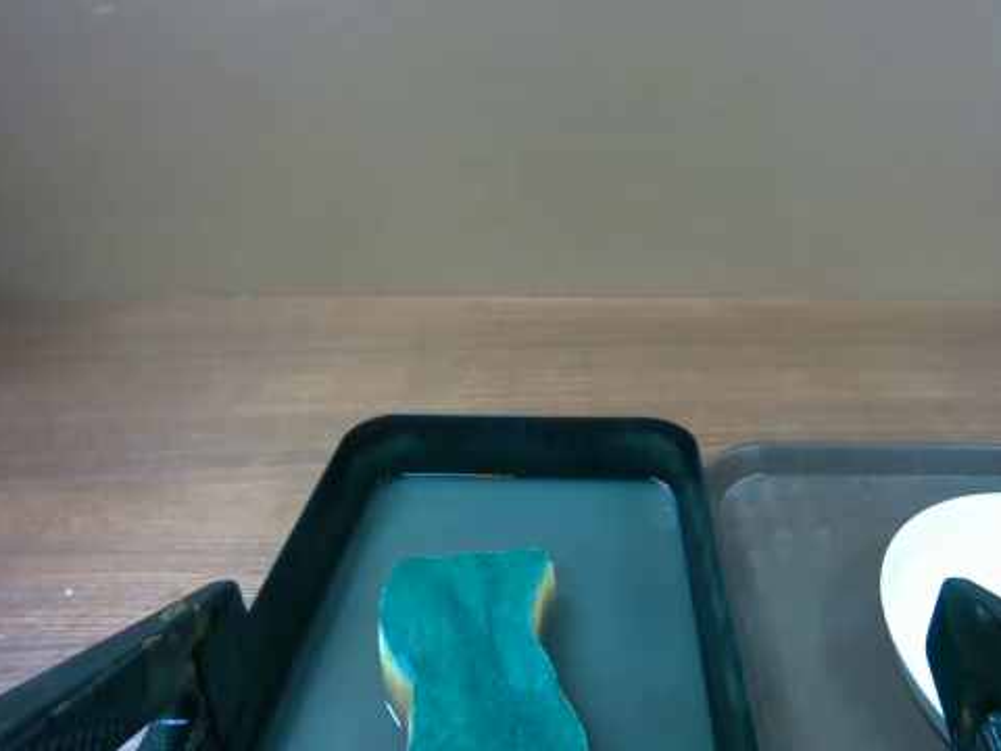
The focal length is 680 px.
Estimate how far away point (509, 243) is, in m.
0.600
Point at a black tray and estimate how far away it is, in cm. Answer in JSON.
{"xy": [816, 501], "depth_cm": 37.3}
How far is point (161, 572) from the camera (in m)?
0.327
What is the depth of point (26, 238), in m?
0.596
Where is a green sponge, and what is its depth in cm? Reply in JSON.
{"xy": [478, 699], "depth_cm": 23.4}
